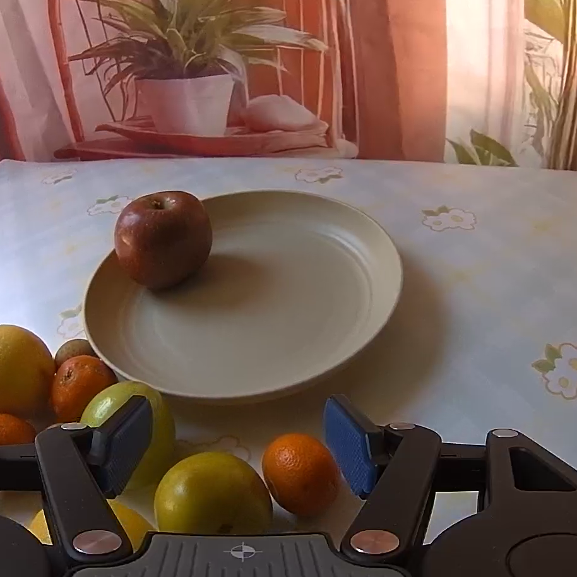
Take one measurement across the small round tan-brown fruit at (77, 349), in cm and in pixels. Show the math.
Physical span: about 2.2 cm
Edges: (54, 357), (91, 345)
Apparent span = sqrt((91 - 54)^2 + (357 - 345)^2) = 39 px
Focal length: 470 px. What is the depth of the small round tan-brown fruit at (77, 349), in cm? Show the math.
Depth = focal length * physical span / apparent span = 470 * 2.2 / 39 = 26.5 cm
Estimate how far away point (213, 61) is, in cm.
53.4
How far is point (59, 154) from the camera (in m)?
0.711
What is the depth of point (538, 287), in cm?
27.5
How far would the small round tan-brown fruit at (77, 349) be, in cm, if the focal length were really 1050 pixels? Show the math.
Depth = focal length * physical span / apparent span = 1050 * 2.2 / 39 = 59.2 cm
